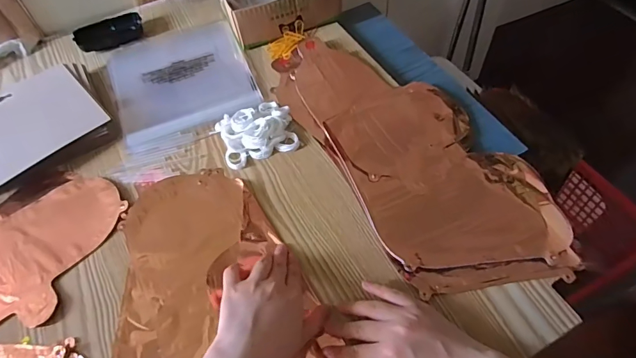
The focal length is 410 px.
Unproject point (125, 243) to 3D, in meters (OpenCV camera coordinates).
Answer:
(-0.233, 0.078, 0.494)

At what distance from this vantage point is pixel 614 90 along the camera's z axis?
186.5cm

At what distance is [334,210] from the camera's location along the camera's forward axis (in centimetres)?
50.2

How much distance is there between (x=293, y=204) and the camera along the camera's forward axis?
511 mm

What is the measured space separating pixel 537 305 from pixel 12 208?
653mm

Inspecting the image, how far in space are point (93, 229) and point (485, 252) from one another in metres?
0.469

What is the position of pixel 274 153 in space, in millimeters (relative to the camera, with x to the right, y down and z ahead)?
(-59, -35, 559)

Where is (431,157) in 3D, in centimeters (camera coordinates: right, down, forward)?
(14.8, -2.8, 53.2)

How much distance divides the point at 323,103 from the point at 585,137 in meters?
1.960

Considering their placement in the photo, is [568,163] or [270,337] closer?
[270,337]

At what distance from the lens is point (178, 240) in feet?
1.621

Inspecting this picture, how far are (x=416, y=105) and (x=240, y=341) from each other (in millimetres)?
381

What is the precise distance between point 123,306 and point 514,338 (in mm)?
414

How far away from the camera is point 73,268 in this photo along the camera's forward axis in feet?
1.580

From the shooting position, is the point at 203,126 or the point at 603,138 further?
the point at 603,138

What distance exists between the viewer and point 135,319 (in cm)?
44.2

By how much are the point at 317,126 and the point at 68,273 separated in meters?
0.358

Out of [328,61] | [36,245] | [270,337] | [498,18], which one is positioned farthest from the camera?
[498,18]

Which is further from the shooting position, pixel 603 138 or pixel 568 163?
pixel 603 138

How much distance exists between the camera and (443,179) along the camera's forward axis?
0.517 m

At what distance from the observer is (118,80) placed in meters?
0.660

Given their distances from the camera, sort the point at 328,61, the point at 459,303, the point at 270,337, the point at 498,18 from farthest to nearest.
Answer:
1. the point at 498,18
2. the point at 328,61
3. the point at 459,303
4. the point at 270,337

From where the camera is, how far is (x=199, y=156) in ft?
1.847
